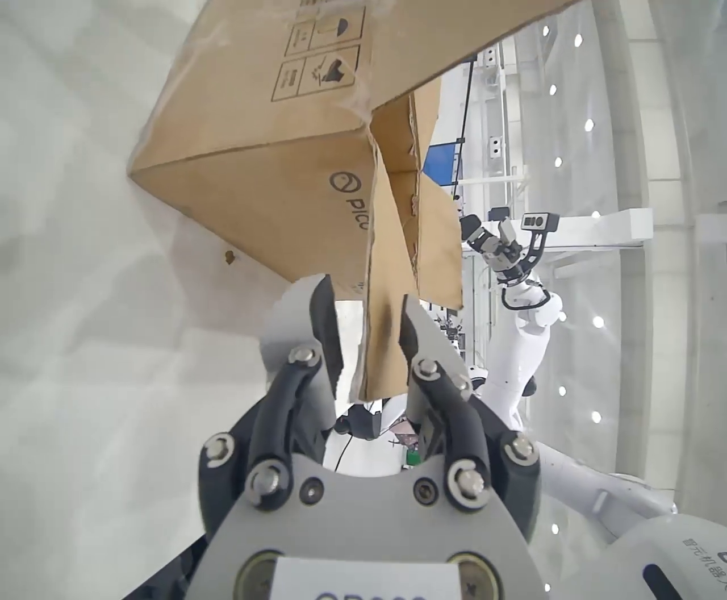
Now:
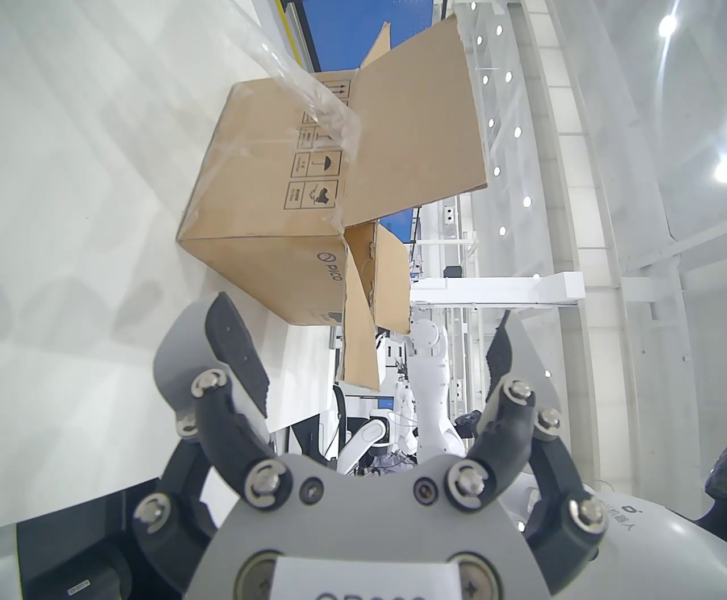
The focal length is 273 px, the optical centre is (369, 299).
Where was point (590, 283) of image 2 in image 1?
[660, 222]
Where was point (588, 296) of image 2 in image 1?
[656, 237]
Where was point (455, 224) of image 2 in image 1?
[502, 157]
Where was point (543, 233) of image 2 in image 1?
[607, 163]
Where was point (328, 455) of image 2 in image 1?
[372, 411]
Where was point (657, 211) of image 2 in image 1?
out of view
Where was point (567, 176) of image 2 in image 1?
[637, 93]
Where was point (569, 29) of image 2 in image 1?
out of view
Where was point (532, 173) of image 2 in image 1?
[596, 90]
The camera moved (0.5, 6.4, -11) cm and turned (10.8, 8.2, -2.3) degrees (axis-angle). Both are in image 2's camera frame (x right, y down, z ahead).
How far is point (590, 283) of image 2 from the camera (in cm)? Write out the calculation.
Same point in image 1: (660, 222)
Lens distortion: too large to triangulate
Depth by eye ≈ 662.4 cm
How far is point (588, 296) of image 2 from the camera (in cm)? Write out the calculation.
Same point in image 1: (656, 237)
Lens distortion: too large to triangulate
Depth by eye ≈ 660.8 cm
